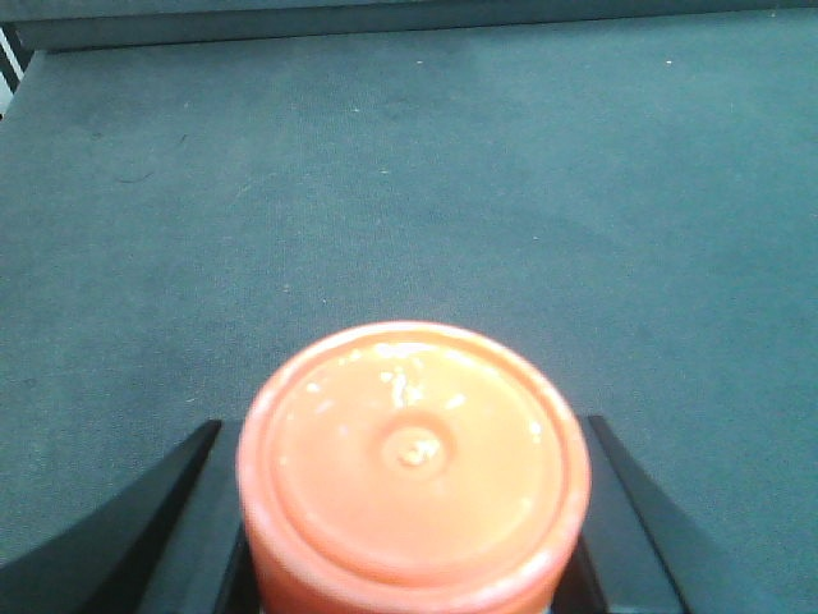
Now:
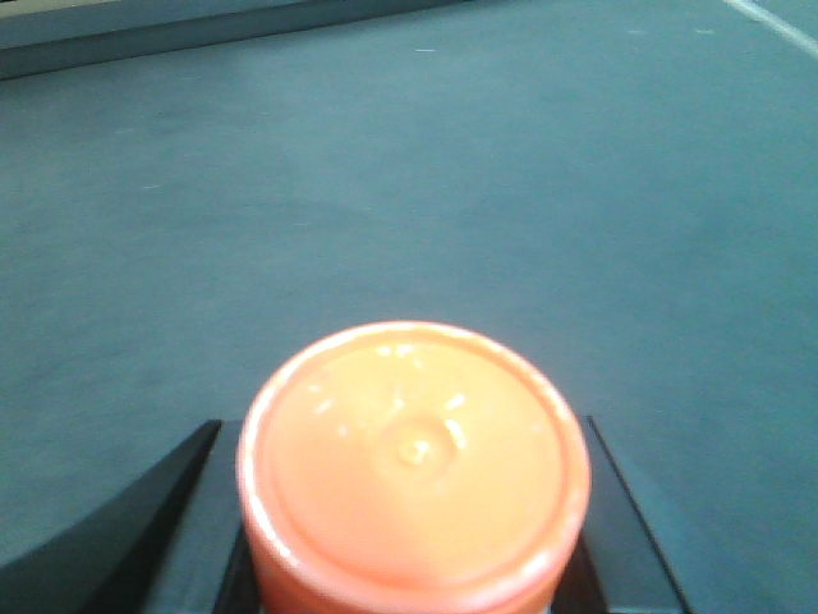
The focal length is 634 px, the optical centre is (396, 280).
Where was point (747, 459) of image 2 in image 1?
[779, 480]
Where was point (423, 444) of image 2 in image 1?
moved
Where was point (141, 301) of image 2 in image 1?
[155, 299]
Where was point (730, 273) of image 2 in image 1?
[762, 283]
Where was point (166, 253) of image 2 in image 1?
[182, 250]
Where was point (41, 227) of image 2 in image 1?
[56, 220]
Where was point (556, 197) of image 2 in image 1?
[581, 200]
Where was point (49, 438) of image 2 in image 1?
[60, 438]
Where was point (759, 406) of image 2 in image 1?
[792, 424]
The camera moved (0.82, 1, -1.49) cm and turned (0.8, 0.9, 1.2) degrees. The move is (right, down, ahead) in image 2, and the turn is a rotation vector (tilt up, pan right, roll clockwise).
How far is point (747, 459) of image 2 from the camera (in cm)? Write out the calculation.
Match in image 1: (779, 480)
Lens distortion: small
With the camera's turn undone = (779, 480) rotated by (-0.8, -0.9, -1.2) degrees = (771, 480)
Parallax in x = 771 - 747 = 24 px
Pixels from centre = 771 - 396 = 375 px
Depth = (focal length × move right - pixels from centre × move ahead) / parallax = (634 × 0.82 - 375 × (-1.49)) / 24 = (519.88 - (-558.75)) / 24 = 1078.63 / 24 = 44.9 cm
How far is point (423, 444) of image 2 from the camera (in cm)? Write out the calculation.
Match in image 1: it moved, so can't triangulate
Depth ≈ 8.9 cm
